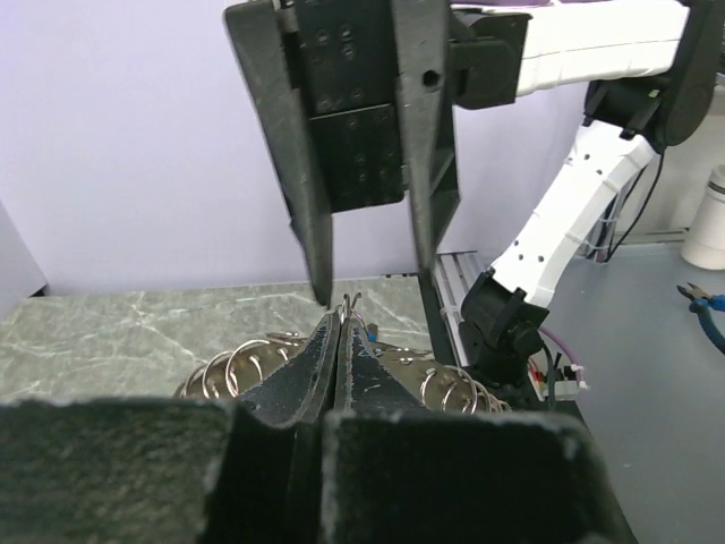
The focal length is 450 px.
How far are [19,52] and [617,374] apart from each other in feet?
3.009

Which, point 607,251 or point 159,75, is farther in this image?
point 607,251

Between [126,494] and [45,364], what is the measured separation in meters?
0.772

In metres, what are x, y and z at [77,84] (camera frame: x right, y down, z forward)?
(-0.408, -0.274, 0.631)

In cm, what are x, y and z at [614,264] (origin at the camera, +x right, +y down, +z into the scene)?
(44.2, -1.8, 76.8)

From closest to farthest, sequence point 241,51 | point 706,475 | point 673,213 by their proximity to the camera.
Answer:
1. point 241,51
2. point 706,475
3. point 673,213

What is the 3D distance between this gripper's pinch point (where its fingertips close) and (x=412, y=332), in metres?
0.527

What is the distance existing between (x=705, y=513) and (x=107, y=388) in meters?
0.712

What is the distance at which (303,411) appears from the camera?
73mm

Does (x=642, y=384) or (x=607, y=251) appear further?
(x=607, y=251)

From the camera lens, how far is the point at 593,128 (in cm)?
42.6

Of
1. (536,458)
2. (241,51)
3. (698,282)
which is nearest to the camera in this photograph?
(536,458)

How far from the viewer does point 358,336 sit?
4.83 inches

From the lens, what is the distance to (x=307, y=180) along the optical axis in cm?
17.1

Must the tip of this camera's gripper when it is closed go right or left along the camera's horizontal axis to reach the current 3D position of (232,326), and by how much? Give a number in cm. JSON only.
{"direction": "left", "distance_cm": 19.5}

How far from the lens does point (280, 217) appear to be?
0.765 m

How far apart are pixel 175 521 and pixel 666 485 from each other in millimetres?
574

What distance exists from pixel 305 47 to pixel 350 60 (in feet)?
0.063

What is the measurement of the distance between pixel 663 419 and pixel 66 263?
3.141 ft

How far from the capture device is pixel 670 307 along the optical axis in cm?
67.2

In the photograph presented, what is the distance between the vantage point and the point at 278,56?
0.170 meters

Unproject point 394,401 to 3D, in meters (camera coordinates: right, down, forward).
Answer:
(0.006, 0.023, 0.080)

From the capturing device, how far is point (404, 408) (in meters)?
0.076

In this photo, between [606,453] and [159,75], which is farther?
[159,75]

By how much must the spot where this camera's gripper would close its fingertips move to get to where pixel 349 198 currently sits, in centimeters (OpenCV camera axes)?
(0.0, -5.6, 7.3)

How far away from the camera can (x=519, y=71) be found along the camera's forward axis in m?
0.286

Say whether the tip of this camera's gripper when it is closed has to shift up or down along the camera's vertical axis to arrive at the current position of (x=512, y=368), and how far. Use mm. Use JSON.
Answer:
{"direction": "down", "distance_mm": 96}
